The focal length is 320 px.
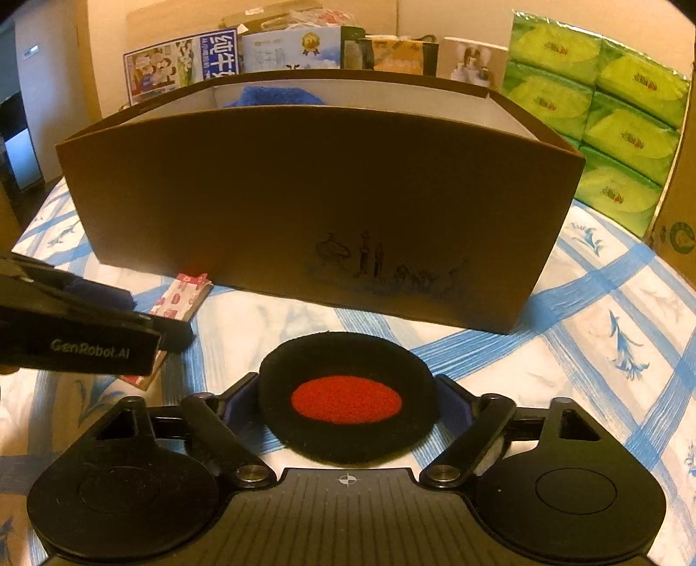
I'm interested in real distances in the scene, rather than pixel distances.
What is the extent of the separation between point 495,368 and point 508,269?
5.6cm

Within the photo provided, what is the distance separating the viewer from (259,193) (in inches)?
6.10

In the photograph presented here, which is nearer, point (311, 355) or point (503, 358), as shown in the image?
point (311, 355)

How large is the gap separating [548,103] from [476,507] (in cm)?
47.2

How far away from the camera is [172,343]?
15.7cm

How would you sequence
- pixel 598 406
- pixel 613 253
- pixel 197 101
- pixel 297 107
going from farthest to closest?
pixel 197 101, pixel 613 253, pixel 598 406, pixel 297 107

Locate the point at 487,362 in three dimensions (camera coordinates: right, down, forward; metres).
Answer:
(0.079, 0.035, 0.171)

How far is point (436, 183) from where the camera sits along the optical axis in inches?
5.21

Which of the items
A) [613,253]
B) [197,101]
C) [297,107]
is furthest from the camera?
[197,101]

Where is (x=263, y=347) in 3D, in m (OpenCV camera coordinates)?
(-0.047, 0.026, 0.178)

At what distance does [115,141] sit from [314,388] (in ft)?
0.608

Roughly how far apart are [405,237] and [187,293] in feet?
0.473

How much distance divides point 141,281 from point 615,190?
1.749 ft

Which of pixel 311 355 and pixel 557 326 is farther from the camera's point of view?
pixel 557 326

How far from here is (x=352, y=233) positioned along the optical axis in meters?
0.161

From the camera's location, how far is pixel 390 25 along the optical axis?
1.246 meters

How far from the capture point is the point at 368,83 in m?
0.301

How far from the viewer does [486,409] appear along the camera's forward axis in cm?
8.6

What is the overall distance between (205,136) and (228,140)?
0.014m

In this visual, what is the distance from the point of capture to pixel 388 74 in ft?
0.952

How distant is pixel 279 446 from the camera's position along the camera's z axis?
0.397ft

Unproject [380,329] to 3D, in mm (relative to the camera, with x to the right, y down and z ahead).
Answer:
(19, 17, 188)

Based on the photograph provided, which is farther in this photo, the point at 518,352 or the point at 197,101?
the point at 197,101
